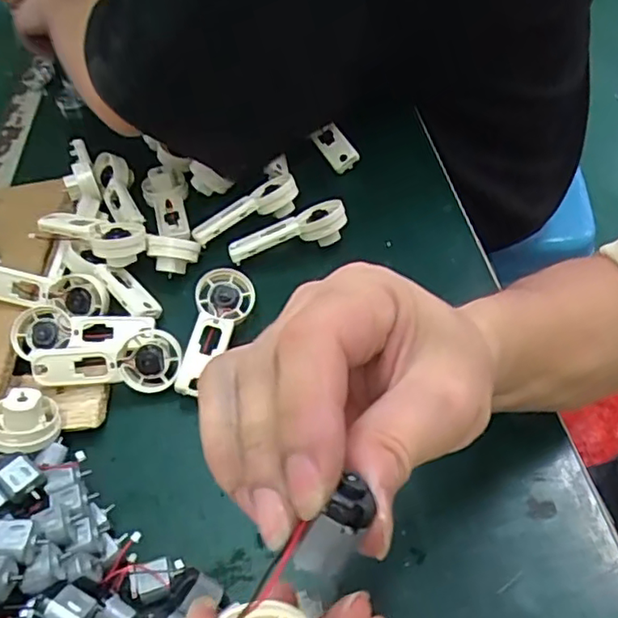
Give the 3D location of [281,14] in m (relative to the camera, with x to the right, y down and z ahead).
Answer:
(-0.018, -0.192, 0.392)

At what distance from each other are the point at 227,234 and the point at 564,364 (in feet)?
0.90

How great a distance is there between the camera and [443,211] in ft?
1.62

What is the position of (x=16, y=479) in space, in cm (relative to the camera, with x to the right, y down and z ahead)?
(-15.1, 8.8, 31.2)

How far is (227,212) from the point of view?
47.9 cm

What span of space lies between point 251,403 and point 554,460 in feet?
0.80

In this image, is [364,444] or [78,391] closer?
[364,444]

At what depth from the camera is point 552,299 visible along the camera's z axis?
324 mm

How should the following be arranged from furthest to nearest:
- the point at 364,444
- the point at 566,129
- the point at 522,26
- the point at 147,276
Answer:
the point at 566,129 > the point at 522,26 > the point at 147,276 > the point at 364,444

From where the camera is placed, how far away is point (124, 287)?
0.43 metres

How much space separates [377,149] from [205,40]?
0.19m

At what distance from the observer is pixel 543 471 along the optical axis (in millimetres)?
339

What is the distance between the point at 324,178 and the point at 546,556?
33.2 cm

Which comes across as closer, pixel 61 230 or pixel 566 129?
pixel 61 230

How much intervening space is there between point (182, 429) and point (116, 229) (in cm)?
16.2

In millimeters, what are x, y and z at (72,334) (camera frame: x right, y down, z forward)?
(-162, 17, 411)

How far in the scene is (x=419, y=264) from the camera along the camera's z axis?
456 millimetres

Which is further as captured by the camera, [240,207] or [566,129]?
[566,129]

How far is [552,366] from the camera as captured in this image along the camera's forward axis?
29.6 cm

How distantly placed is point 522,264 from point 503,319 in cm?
61.6

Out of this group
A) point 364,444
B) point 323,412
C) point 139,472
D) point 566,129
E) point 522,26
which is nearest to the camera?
point 323,412

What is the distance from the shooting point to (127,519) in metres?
0.34

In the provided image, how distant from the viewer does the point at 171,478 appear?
36.1 centimetres
